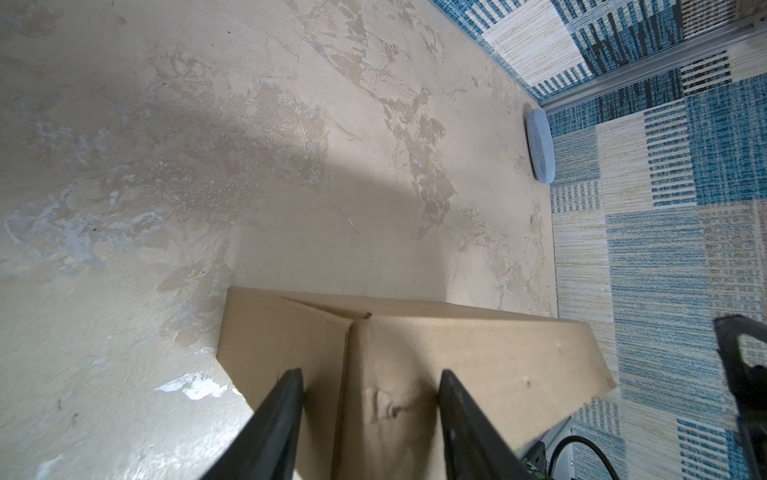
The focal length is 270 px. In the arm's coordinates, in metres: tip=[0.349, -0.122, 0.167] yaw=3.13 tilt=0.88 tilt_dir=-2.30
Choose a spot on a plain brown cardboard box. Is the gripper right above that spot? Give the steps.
Plain brown cardboard box: at (371, 351)
Spot straight below the gripper: (365, 386)
Error right in the picture ≈ -0.007 m (measured parallel to the ground, though from here the point appears right of the landing spot)
Error up in the picture ≈ 0.014 m
Picture right, in the arm's axes = (cos(yaw), sin(yaw)) = (cos(3.13), sin(3.13)) = (-1.000, 0.012)
Picture up, in the arm's axes = (-sin(yaw), cos(yaw)) = (-0.012, -1.000)
Move = error right * picture right + error up * picture up = -0.007 * (-1.000, 0.012) + 0.014 * (-0.012, -1.000) = (0.007, -0.014) m
Target = tip + move = (0.349, -0.122) + (0.007, -0.014) = (0.356, -0.136) m
Length of the move = sqrt(0.007^2 + (-0.014)^2) = 0.016 m
Lined up (within 0.02 m)? 0.016 < 0.02, so yes
